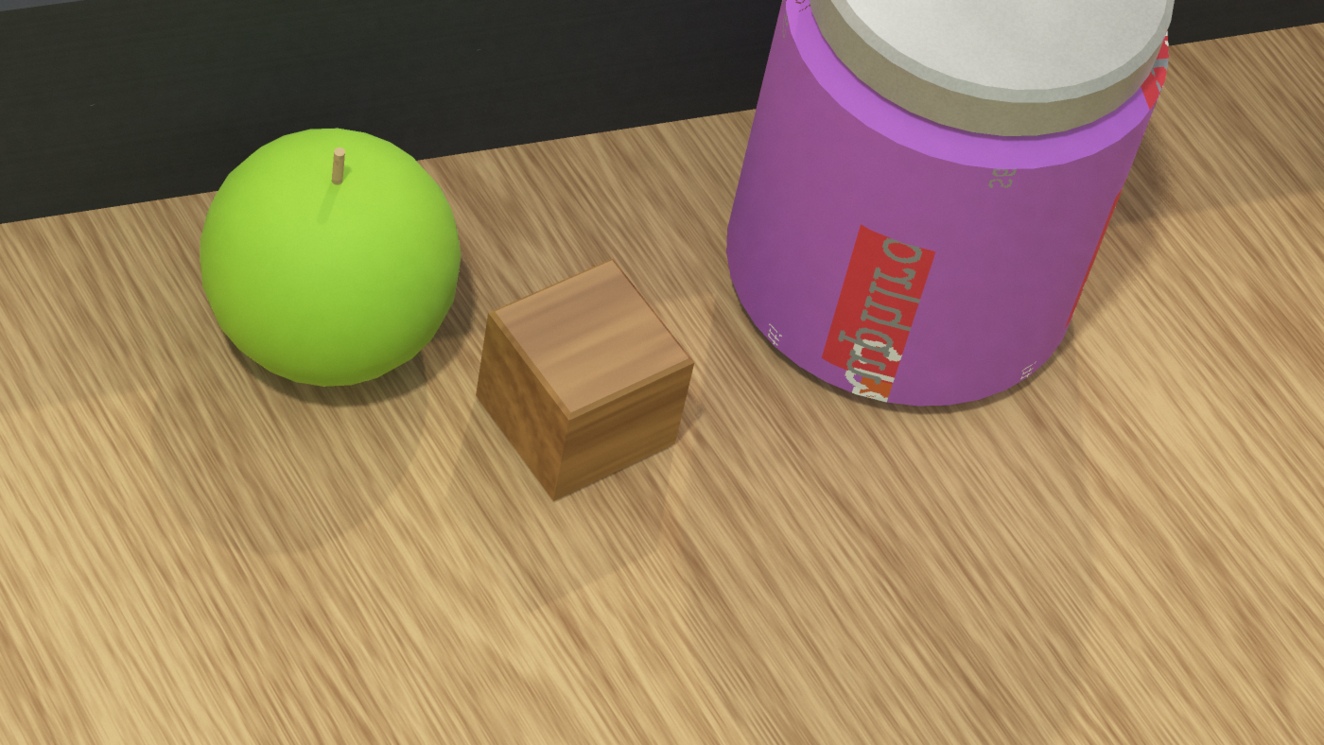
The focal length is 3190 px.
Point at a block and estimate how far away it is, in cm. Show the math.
Location: (583, 378)
Edge pixels: (543, 290), (626, 466)
Apparent size = √((626 − 543)² + (466 − 290)²) = 195 px
Actual size ≈ 4.7 cm
Depth = focal length × actual size ÷ apparent size = 3190 × 4.7 ÷ 195 = 76.9 cm
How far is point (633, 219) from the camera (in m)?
0.800
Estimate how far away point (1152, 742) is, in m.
0.728
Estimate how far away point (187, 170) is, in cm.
77.8
